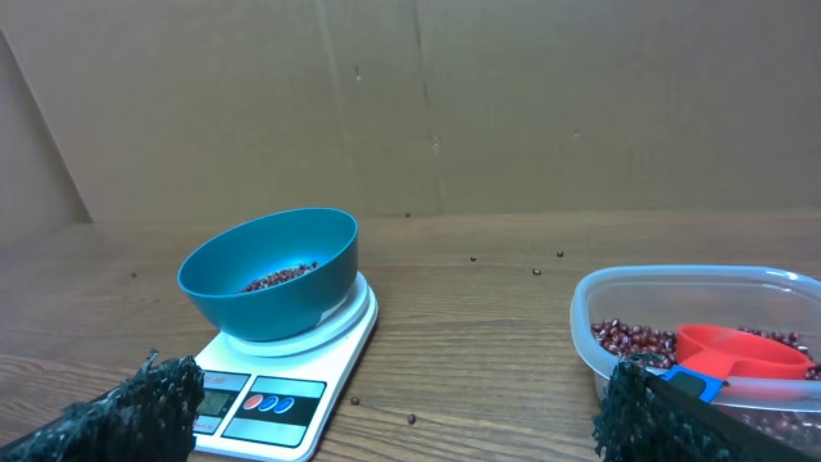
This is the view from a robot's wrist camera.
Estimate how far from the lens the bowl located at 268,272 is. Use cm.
Its depth is about 46.4 centimeters.
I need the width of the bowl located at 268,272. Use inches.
Something like 5.5 inches.
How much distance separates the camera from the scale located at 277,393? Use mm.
It's 333 millimeters away.
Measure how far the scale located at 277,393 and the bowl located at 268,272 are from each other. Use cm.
Just about 16.3 centimeters.
